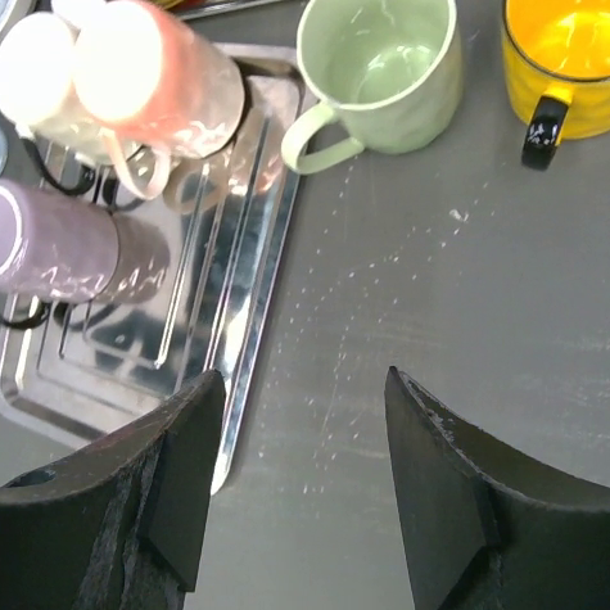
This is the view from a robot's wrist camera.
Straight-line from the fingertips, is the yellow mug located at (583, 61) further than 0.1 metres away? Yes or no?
Yes.
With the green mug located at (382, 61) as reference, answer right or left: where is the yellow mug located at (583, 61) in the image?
Right.
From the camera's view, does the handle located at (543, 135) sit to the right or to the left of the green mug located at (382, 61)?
Right.
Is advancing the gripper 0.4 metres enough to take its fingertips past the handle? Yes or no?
Yes.
